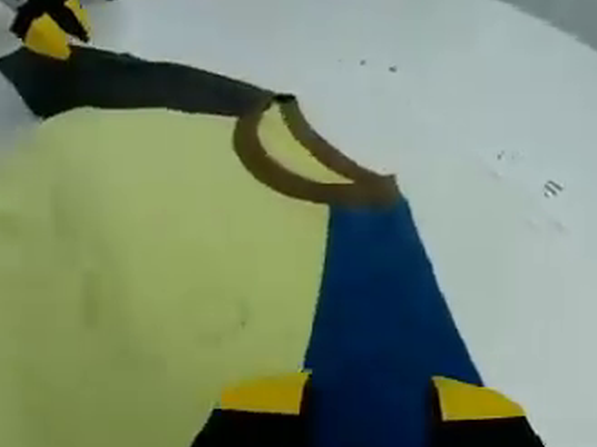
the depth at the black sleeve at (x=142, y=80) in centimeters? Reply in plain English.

The image puts the black sleeve at (x=142, y=80) at a depth of 34 centimeters.

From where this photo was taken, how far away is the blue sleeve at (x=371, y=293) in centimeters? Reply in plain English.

The camera sees the blue sleeve at (x=371, y=293) at a depth of 19 centimeters.

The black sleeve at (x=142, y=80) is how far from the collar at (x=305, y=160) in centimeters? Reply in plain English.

The distance separating the collar at (x=305, y=160) and the black sleeve at (x=142, y=80) is roughly 20 centimeters.

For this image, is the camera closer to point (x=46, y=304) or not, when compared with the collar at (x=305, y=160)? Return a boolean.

true

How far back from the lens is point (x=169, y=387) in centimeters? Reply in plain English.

As far as I can tell, point (x=169, y=387) is 16 centimeters from the camera.

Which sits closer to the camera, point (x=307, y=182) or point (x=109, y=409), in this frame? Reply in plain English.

Looking at point (x=307, y=182) and point (x=109, y=409), the camera sits closer to point (x=109, y=409).

